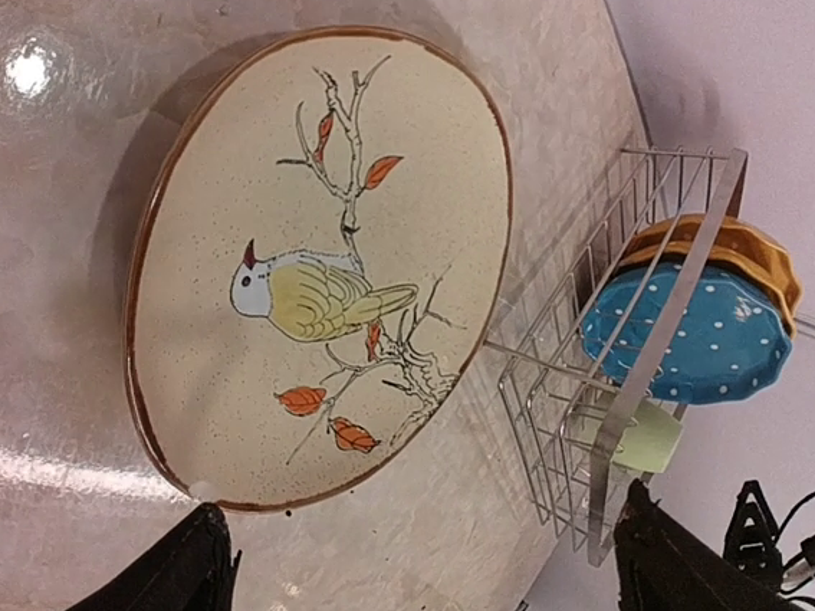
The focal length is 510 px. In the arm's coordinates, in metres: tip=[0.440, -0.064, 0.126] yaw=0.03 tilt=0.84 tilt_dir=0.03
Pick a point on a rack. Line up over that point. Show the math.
Rack: at (555, 391)
Going straight down, the gripper lands at: (197, 356)
Offset right in the image ~ 0.328 m
Offset up in the image ~ -0.230 m
Image right, in the arm's axes = (cos(yaw), sin(yaw)) = (cos(0.03), sin(0.03)) = (1.000, 0.030)
Image up, in the arm's axes = (-sin(yaw), cos(yaw)) = (-0.030, 1.000)
Move = offset right * image right + offset up * image up = 0.328 * (1.000, 0.030) + (-0.230) * (-0.030, 1.000) = (0.335, -0.220) m
Target = tip + move = (0.440, -0.064) + (0.335, -0.220) = (0.775, -0.284) m
Distance to move = sqrt(0.335**2 + (-0.220)**2) = 0.401 m
Lined up before moving (within 0.02 m)? 0.401 >= 0.02, so no
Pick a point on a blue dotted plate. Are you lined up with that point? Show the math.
Blue dotted plate: at (728, 350)
Going straight down, the gripper lands at: (197, 356)
Offset right in the image ~ 0.378 m
Offset up in the image ~ -0.151 m
Image right, in the arm's axes = (cos(yaw), sin(yaw)) = (cos(0.03), sin(0.03)) = (1.000, 0.030)
Image up, in the arm's axes = (-sin(yaw), cos(yaw)) = (-0.030, 1.000)
Move = offset right * image right + offset up * image up = 0.378 * (1.000, 0.030) + (-0.151) * (-0.030, 1.000) = (0.383, -0.140) m
Target = tip + move = (0.440, -0.064) + (0.383, -0.140) = (0.823, -0.204) m
Distance to move = sqrt(0.383**2 + (-0.140)**2) = 0.408 m
Lined up (within 0.02 m)? 0.408 >= 0.02, so no
